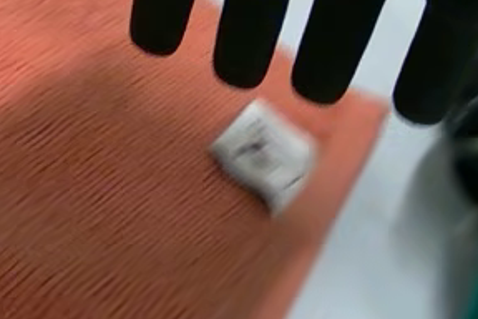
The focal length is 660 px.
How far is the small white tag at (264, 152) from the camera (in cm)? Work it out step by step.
True size ≈ 3.6 cm
Edge pixels: (230, 123), (303, 184)
Size in the image = sqrt((303 - 230)^2 + (184 - 123)^2) = 95 px
Depth = focal length * true size / size in the image = 660 * 3.6 / 95 = 25.0 cm
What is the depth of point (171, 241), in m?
0.198
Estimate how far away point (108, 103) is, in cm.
22.0
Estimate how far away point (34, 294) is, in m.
0.165
